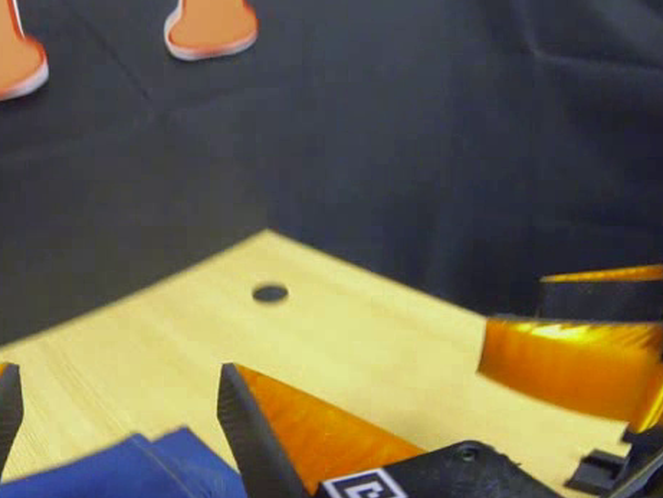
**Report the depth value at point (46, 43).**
Roughly 0.359 m from the viewpoint.

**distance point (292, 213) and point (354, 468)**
Just about 0.836 m.

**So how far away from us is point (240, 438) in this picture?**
It's roughly 0.121 m from the lens.

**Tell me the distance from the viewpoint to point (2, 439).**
Somewhere near 0.094 m.

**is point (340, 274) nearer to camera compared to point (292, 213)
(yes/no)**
Yes.

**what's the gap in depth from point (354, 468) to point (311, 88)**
by 0.683 m

